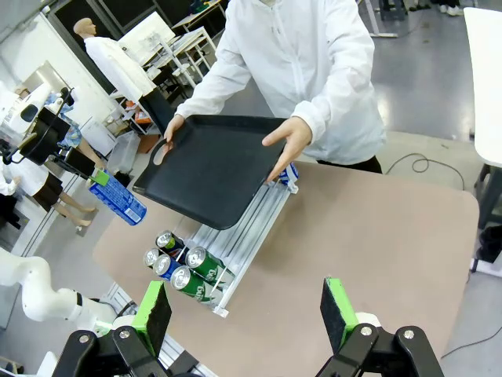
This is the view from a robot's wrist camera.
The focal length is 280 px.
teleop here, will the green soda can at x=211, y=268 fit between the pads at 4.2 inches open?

Yes.

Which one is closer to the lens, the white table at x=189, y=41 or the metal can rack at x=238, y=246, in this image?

metal can rack

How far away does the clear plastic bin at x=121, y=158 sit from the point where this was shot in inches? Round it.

119

